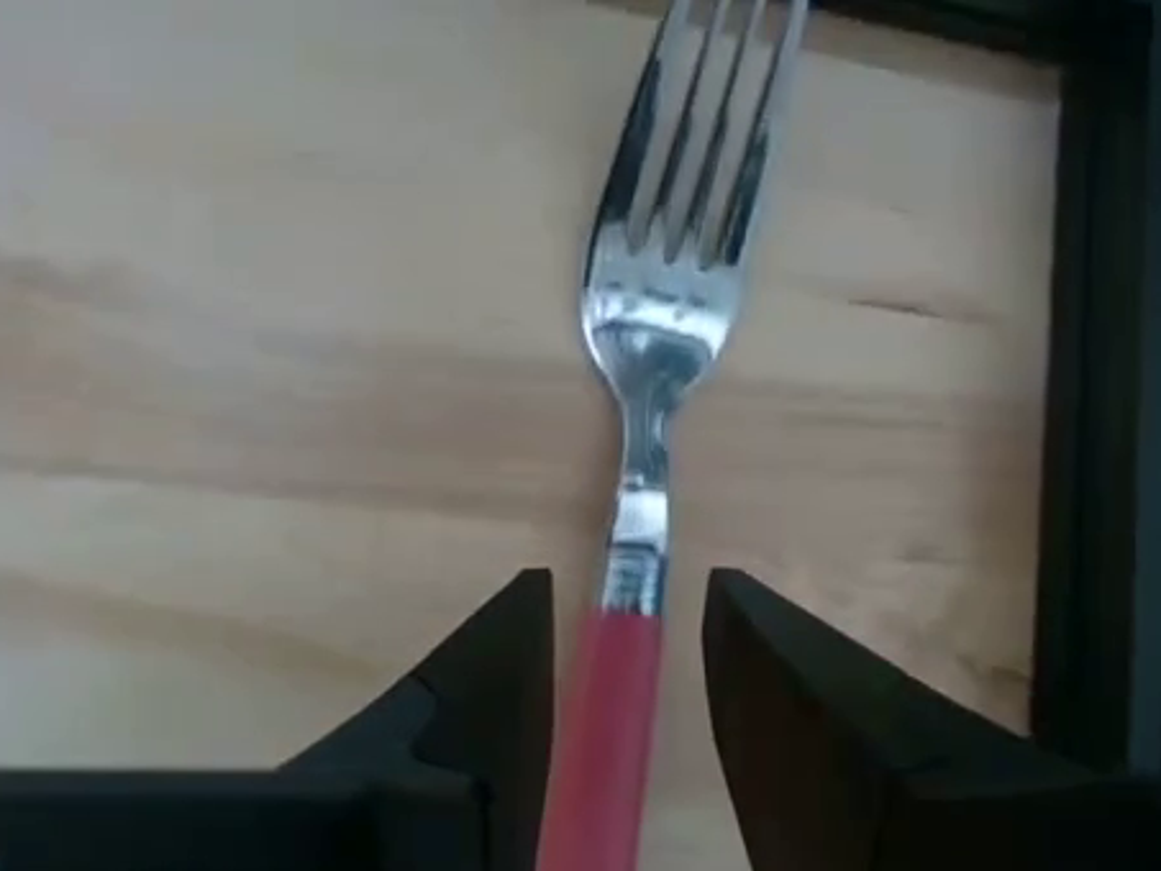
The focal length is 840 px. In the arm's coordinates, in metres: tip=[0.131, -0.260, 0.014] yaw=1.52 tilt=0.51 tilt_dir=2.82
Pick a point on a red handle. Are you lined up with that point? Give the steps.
Red handle: pixel (608, 744)
Where the gripper would land: (596, 604)
Gap right in the picture ≈ 0.002 m
Gap up in the picture ≈ -0.020 m
Picture right, in the arm's axes = (cos(yaw), sin(yaw)) = (cos(1.52), sin(1.52)) = (0.051, 0.999)
Picture up, in the arm's axes = (-sin(yaw), cos(yaw)) = (-0.999, 0.051)
Move = gap right × picture right + gap up × picture up = 0.002 × (0.051, 0.999) + (-0.020) × (-0.999, 0.051) = (0.020, 0.001) m
Goal = tip + move = (0.131, -0.260) + (0.020, 0.001) = (0.151, -0.259) m
Length of the move = √(0.020² + 0.001²) = 0.02002 m
Lined up (within 0.02 m)? 0.02002 ≥ 0.02, so no
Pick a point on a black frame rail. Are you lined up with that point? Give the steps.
Black frame rail: pixel (1118, 385)
Where the gripper would land: (596, 604)
Gap right in the picture ≈ 0.087 m
Gap up in the picture ≈ 0.036 m
Picture right, in the arm's axes = (cos(yaw), sin(yaw)) = (cos(1.52), sin(1.52)) = (0.051, 0.999)
Picture up, in the arm's axes = (-sin(yaw), cos(yaw)) = (-0.999, 0.051)
Move = gap right × picture right + gap up × picture up = 0.087 × (0.051, 0.999) + 0.036 × (-0.999, 0.051) = (-0.032, 0.089) m
Goal = tip + move = (0.131, -0.260) + (-0.032, 0.089) = (0.099, -0.171) m
Length of the move = √((-0.032)² + 0.089²) = 0.095 m
Lined up (within 0.02 m)? 0.095 ≥ 0.02, so no
